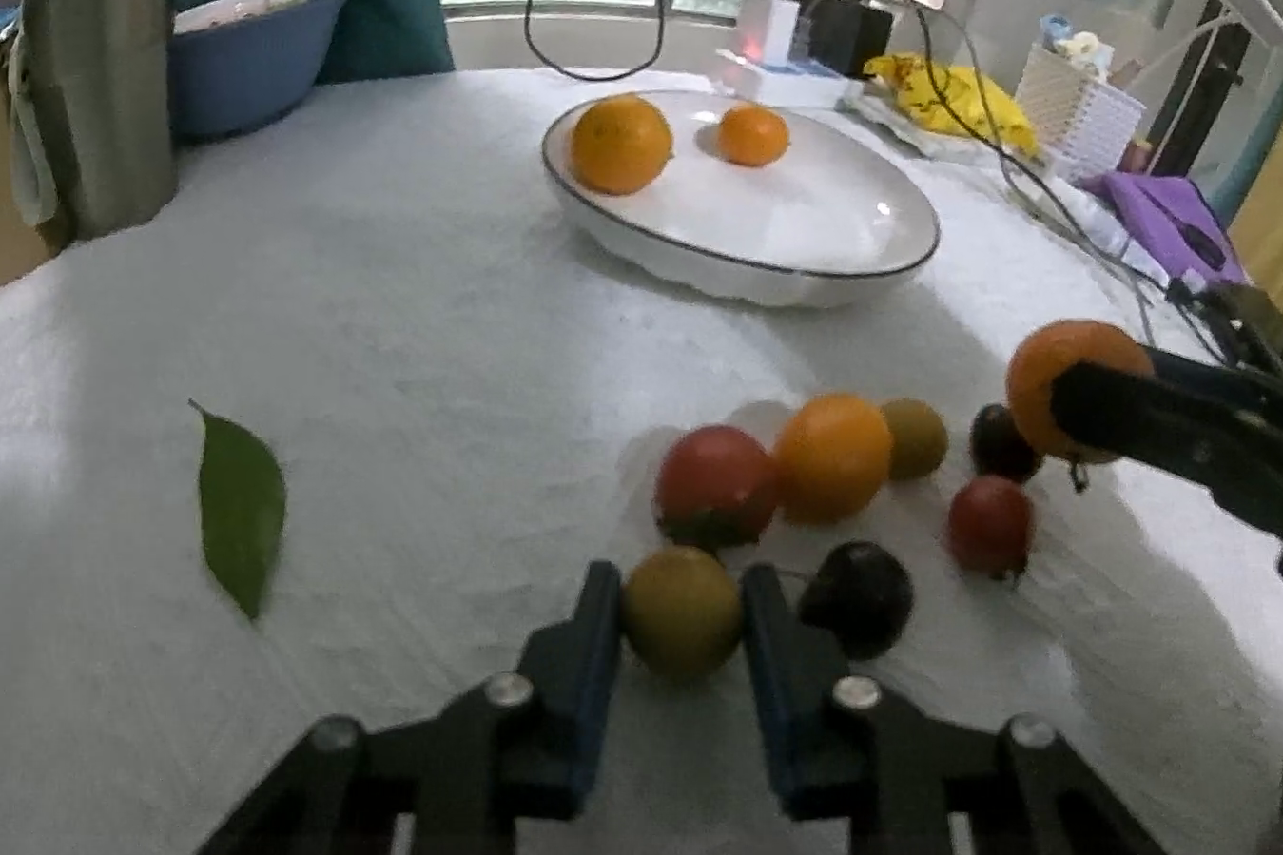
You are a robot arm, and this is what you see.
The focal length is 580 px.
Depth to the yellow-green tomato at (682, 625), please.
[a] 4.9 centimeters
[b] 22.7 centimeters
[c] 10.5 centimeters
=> [c]
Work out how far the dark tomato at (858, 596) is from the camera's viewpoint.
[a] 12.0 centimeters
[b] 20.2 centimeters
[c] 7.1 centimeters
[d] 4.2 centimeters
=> [a]
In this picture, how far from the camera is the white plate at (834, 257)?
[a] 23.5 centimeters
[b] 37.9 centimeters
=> [a]
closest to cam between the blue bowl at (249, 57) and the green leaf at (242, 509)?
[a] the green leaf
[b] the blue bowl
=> [a]
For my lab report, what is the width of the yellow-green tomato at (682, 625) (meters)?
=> 0.025 meters.
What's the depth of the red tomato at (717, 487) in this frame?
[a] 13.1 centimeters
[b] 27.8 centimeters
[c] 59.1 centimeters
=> [a]
